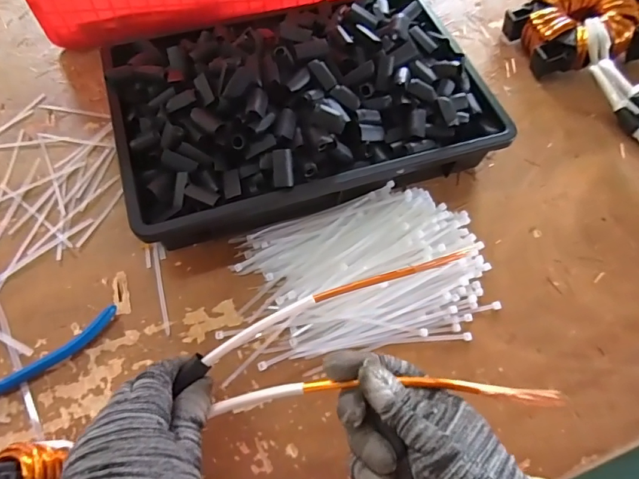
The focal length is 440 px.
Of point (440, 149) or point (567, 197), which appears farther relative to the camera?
point (567, 197)

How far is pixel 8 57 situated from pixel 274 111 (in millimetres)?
372

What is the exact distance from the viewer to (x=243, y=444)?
35.4cm

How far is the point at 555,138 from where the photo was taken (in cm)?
50.5

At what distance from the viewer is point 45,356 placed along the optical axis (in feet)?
1.223

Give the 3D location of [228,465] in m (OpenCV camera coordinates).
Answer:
(-0.071, 0.175, 0.347)

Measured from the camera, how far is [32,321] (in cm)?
38.4

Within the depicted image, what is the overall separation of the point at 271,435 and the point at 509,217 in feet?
1.017

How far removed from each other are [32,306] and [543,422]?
45.2 cm

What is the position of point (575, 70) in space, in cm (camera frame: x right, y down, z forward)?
(31.1, -20.6, 53.9)

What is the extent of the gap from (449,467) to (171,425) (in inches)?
6.34

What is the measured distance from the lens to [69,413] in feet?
1.165

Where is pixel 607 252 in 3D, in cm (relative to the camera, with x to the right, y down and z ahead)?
(28.5, 1.3, 44.6)

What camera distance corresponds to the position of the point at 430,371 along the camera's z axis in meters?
0.386

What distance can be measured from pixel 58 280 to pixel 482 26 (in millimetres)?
591

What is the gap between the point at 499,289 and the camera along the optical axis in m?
0.423

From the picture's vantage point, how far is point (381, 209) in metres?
0.427

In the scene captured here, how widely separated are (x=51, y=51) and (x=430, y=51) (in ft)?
1.483

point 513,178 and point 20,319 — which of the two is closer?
point 20,319

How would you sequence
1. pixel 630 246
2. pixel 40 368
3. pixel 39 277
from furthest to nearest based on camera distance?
pixel 630 246, pixel 39 277, pixel 40 368

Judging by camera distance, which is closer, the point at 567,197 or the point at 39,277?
the point at 39,277

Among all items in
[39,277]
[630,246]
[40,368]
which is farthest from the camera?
[630,246]

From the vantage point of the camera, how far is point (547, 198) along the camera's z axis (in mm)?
474
